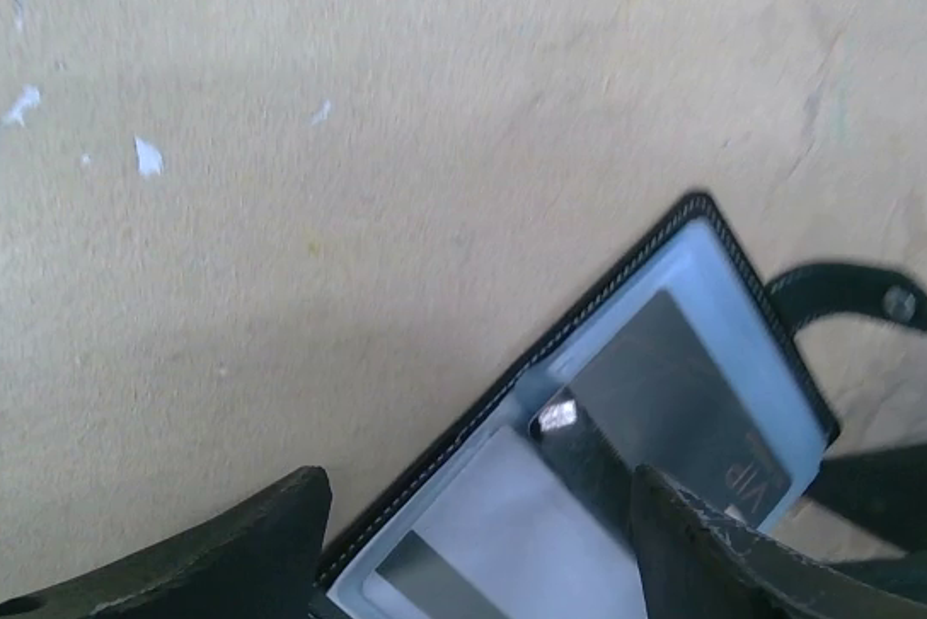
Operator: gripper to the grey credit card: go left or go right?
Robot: right
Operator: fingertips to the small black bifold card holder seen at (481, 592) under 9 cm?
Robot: Yes
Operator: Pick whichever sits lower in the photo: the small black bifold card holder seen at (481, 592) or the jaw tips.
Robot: The small black bifold card holder seen at (481, 592)
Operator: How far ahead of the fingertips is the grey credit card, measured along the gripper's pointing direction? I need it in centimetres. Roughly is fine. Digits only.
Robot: 4
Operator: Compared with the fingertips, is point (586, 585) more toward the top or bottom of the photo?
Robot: Bottom
